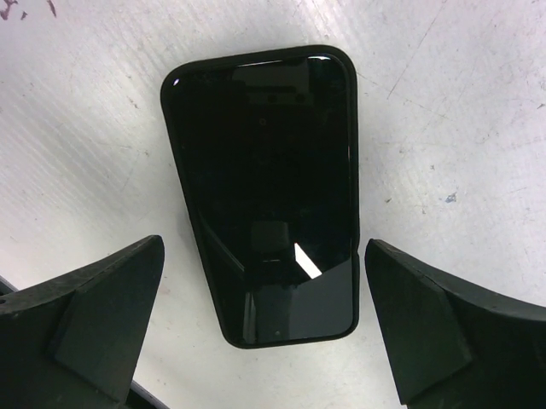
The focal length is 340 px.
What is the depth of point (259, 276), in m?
0.17
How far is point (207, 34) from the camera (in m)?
0.13
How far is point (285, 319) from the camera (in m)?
0.18
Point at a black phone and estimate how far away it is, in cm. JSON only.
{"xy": [262, 125], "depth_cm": 13.5}
